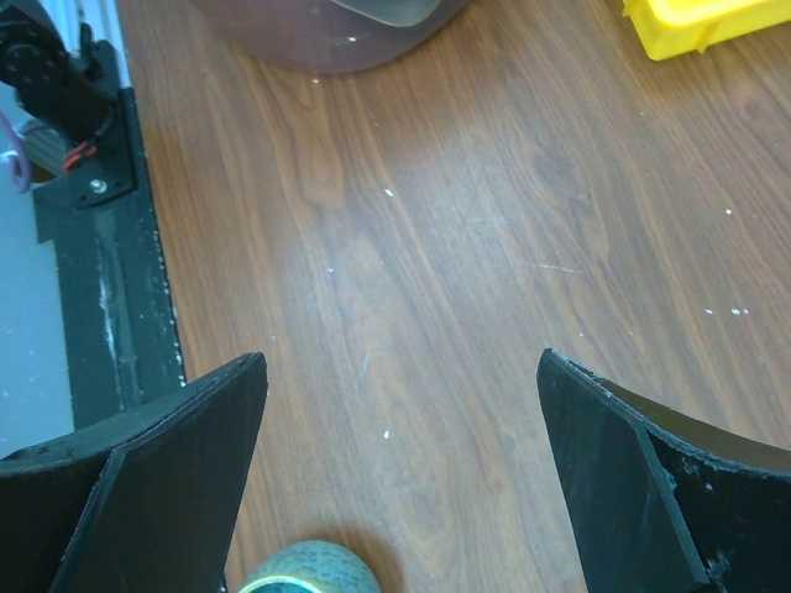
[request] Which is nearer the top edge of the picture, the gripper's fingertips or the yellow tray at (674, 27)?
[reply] the yellow tray at (674, 27)
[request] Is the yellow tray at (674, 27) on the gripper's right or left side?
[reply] right
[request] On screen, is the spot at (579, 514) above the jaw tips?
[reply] no
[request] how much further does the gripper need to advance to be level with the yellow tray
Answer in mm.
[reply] 320
